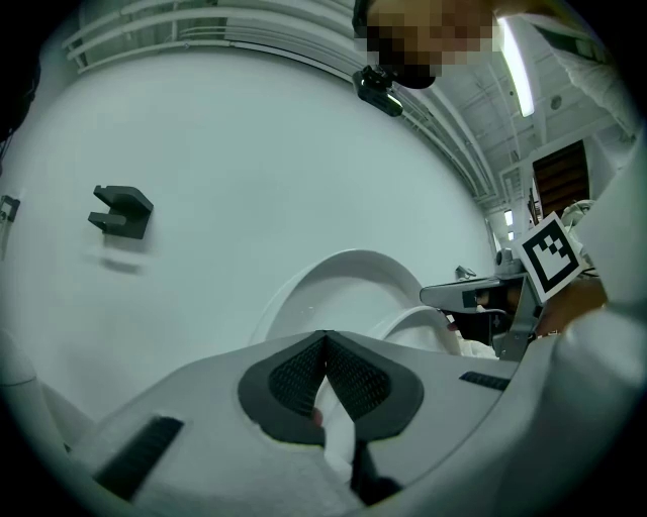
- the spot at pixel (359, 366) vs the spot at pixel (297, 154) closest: spot at pixel (359, 366)
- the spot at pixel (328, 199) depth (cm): 44
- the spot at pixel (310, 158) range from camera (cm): 46
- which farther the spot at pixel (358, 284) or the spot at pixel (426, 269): spot at pixel (426, 269)
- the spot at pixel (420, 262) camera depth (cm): 59
